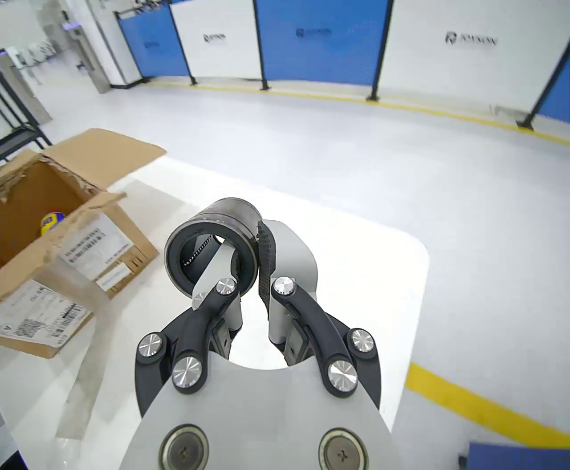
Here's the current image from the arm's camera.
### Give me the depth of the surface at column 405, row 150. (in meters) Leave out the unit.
1.65

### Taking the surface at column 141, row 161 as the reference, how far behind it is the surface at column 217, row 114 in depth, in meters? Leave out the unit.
2.12

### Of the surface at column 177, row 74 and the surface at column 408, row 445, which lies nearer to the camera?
surface at column 408, row 445

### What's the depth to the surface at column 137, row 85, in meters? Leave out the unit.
3.74

